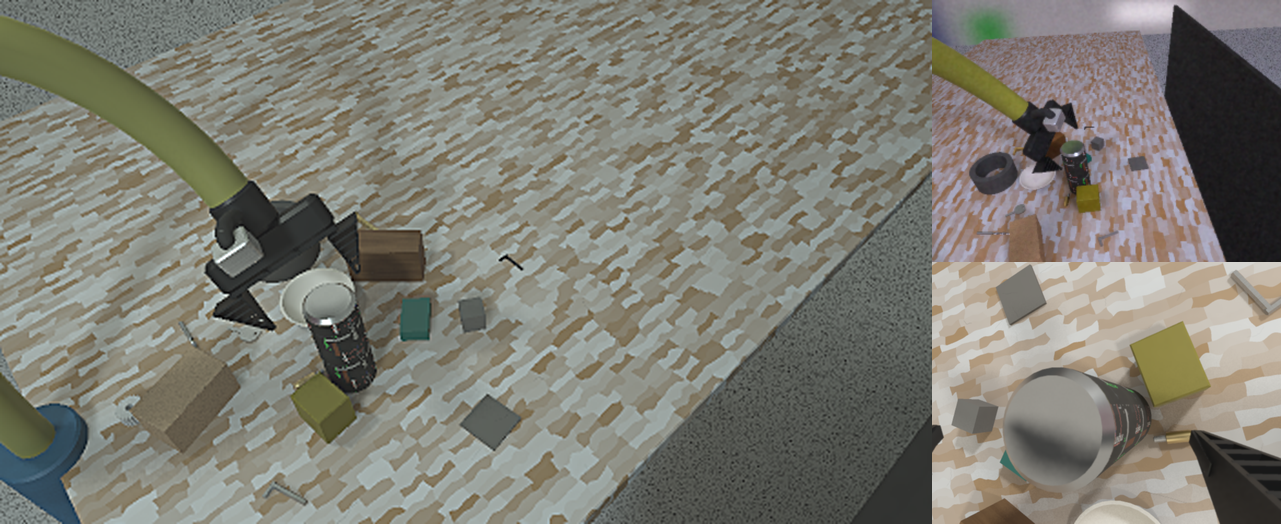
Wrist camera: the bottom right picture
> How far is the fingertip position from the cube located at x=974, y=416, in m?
0.187 m
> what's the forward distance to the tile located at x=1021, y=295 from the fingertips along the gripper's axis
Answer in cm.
20.6 cm
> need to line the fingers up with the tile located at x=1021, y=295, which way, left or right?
left
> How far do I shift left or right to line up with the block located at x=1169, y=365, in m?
right by 0.061 m
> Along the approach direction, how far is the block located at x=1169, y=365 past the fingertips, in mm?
87 mm
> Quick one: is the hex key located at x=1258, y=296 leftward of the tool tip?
no
